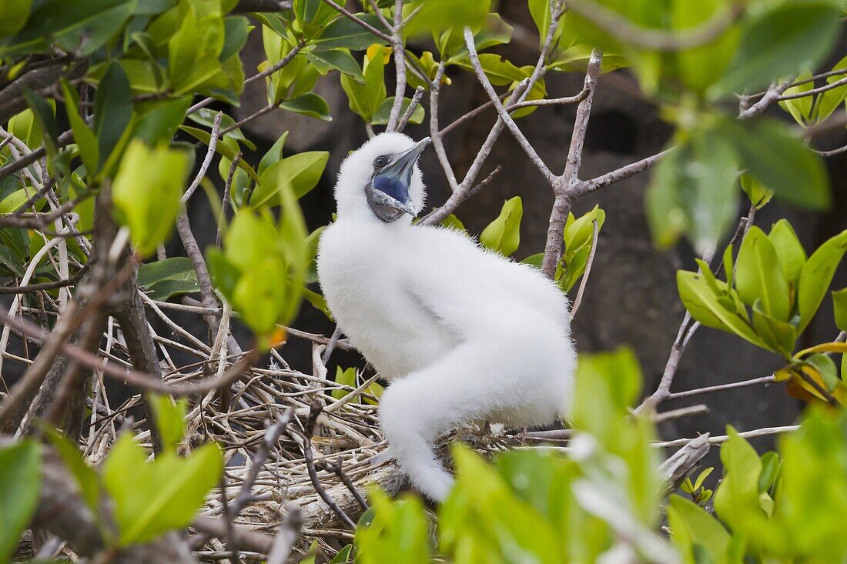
which nearer the green leaf near column 694, row 191 or the bird near column 439, row 315	green leaf
width of the green leaf near column 694, row 191 in scene (meters)	0.07
the twig near column 570, row 171 z distance from camera (meters)	1.88
